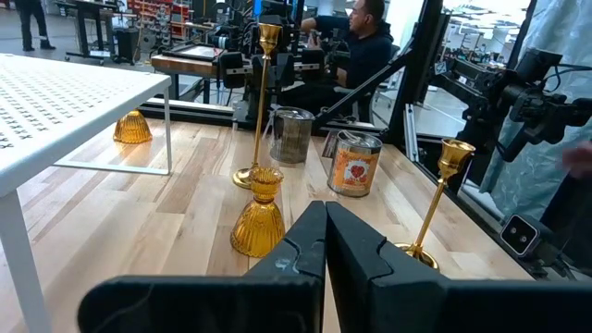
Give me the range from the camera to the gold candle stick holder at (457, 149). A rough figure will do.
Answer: About 30 cm.
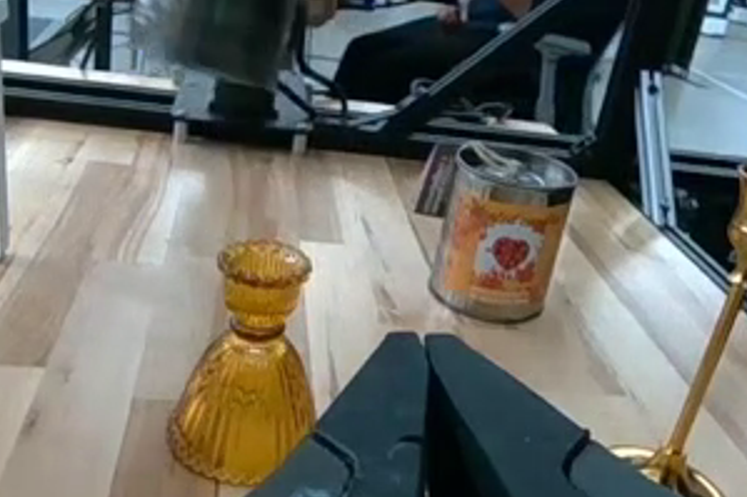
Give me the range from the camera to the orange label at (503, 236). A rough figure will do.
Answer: About 49 cm.
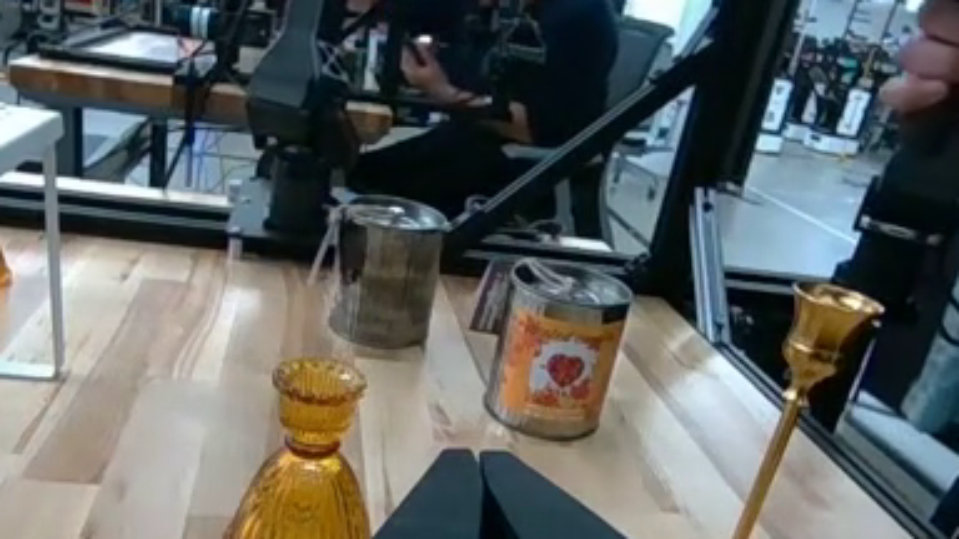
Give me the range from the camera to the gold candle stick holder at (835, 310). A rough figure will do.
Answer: About 30 cm.
